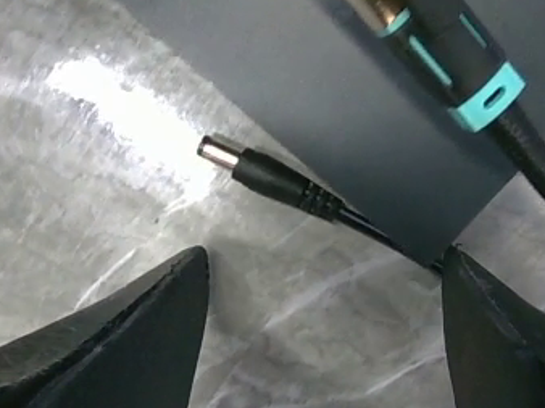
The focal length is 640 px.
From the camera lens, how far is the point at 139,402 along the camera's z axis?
0.349ft

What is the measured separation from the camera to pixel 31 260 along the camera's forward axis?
6.43 inches

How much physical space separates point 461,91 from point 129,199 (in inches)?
3.56

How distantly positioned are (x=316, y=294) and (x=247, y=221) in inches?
0.96

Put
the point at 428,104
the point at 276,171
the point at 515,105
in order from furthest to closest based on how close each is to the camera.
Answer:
1. the point at 276,171
2. the point at 428,104
3. the point at 515,105

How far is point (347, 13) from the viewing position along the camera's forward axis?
0.385 ft

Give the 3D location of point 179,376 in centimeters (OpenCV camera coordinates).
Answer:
(-1.8, 3.4, 12.9)

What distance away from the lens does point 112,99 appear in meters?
0.15

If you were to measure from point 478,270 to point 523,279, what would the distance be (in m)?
0.03

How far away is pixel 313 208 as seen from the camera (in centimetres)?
14.8

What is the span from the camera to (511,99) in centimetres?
9.4

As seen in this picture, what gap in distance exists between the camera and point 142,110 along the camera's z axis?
153 millimetres

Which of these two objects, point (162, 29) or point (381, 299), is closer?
point (162, 29)

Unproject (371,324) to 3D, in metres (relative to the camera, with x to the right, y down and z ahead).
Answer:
(0.024, 0.030, 0.155)

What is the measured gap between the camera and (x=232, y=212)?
15.4cm

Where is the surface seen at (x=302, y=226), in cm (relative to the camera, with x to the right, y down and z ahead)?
(0.7, 0.5, 15.2)

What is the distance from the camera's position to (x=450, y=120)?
0.388 ft

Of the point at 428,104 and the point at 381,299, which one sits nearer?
the point at 428,104

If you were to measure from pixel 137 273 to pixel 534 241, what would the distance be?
96mm

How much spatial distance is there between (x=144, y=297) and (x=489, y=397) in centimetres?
6.0

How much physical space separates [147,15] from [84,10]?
0.04 m

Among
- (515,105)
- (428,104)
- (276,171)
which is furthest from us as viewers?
(276,171)
